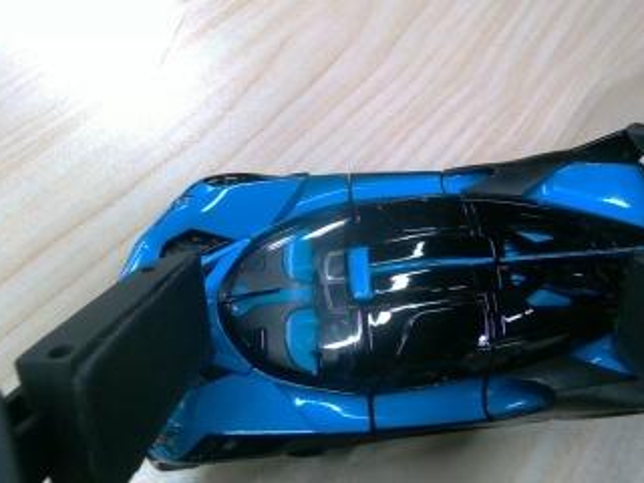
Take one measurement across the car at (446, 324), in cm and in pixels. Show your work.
Real size ≈ 6.1 cm
Edge pixels: (428, 172), (459, 430)
Apparent size = √((459 − 428)² + (430 − 172)²) = 260 px
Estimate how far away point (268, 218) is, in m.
0.10
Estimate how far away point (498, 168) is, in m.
0.11
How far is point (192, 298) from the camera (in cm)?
7.8
